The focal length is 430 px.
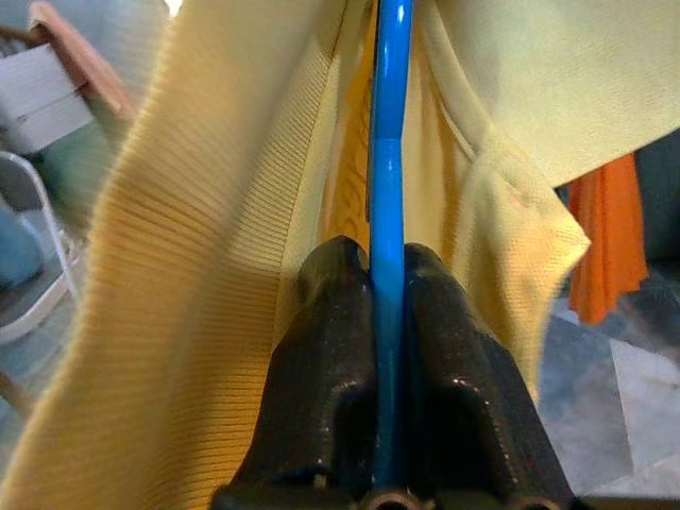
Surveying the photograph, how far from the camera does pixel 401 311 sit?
75 millimetres

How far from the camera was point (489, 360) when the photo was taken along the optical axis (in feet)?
0.206

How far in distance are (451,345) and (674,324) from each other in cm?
110.8

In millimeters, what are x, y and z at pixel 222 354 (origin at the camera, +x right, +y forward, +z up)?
(-24, 89, -22)

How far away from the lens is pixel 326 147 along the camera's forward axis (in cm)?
12.2

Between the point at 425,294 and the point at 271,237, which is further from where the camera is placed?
the point at 271,237

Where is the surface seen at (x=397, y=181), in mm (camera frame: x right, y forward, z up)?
(13, 93, 15)

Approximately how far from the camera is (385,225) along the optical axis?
8.5cm

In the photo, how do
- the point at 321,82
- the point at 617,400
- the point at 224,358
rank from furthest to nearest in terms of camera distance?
1. the point at 617,400
2. the point at 321,82
3. the point at 224,358

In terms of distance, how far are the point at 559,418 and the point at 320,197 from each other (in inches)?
36.95

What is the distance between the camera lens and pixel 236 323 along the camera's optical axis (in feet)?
0.305

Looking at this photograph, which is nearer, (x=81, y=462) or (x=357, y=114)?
(x=81, y=462)

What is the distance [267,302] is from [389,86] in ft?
0.187

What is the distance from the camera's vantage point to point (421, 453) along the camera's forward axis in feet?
0.212

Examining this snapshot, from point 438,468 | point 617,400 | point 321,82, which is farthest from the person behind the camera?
point 617,400

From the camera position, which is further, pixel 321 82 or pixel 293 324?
pixel 321 82

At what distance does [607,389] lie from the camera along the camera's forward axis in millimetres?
875

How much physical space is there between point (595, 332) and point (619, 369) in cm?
8.7

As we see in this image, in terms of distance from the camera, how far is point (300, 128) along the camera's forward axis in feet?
0.377

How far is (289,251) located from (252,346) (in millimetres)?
26

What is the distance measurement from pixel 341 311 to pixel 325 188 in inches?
2.34

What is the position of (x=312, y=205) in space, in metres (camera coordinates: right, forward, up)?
(-0.007, 0.119, 0.012)

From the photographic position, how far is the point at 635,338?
913 millimetres
